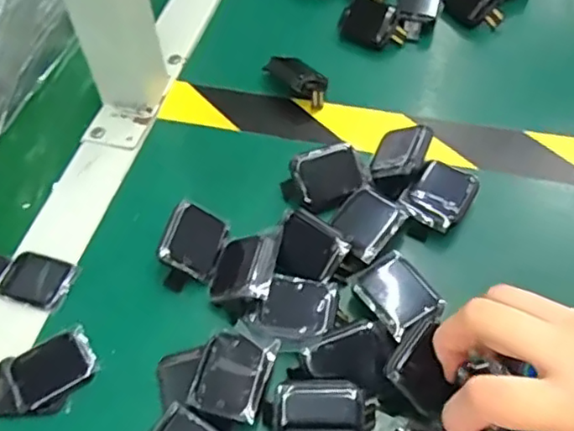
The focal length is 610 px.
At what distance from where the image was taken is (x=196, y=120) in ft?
1.43

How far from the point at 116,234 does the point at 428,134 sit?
8.01 inches

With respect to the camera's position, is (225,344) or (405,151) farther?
(405,151)

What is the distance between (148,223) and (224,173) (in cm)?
5.9

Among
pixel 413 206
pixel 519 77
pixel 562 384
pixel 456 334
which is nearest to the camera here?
pixel 562 384

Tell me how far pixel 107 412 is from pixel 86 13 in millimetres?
232

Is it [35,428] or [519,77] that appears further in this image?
[519,77]

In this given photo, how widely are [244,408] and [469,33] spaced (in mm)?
344

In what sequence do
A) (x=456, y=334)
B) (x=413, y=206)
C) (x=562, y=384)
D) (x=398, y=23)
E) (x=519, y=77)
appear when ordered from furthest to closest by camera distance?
(x=519, y=77) > (x=398, y=23) > (x=413, y=206) > (x=456, y=334) > (x=562, y=384)

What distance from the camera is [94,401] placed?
1.029ft

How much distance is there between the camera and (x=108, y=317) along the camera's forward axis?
0.34m

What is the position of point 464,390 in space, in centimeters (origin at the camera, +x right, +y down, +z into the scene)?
(7.5, 7.4, 26.1)

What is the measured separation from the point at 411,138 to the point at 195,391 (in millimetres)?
202

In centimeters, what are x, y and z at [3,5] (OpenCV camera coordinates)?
(-16.9, -12.5, 36.4)

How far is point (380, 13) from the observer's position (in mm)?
461

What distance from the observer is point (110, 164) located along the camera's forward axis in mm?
411

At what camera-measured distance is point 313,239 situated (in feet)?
1.14

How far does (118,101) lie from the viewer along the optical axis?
430 mm

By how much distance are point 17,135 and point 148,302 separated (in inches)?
9.52

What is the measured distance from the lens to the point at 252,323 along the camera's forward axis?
32.2cm

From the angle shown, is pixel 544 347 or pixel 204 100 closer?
pixel 544 347

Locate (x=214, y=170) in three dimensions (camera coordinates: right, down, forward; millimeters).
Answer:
(-48, -30, 404)

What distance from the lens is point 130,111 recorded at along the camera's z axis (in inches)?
17.17
